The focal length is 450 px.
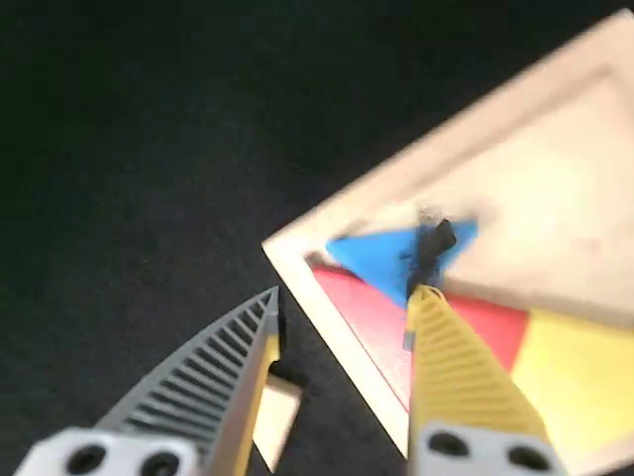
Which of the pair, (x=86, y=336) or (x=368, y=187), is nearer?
(x=368, y=187)

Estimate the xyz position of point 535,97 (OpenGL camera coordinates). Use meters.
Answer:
(0.060, 0.035, -0.119)

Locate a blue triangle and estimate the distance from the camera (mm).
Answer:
(381, 253), 139 mm

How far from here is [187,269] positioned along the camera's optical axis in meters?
0.158

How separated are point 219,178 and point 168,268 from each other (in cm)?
3.8

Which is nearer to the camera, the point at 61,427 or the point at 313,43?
the point at 313,43

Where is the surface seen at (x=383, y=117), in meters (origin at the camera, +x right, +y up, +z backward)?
(0.023, 0.034, -0.133)

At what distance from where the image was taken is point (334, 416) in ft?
0.529

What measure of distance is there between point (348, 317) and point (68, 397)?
0.395 ft

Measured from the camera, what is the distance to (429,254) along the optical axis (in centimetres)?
13.3

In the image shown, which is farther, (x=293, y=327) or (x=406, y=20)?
(x=293, y=327)

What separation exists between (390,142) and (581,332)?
0.255 ft

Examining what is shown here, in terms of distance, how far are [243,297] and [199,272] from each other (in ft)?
0.058

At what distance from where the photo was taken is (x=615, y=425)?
0.449 ft

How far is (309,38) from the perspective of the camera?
131mm

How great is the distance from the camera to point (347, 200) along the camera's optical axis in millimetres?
138

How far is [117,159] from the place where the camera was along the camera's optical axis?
15.2 cm

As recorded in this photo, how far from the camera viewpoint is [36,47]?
0.150 meters
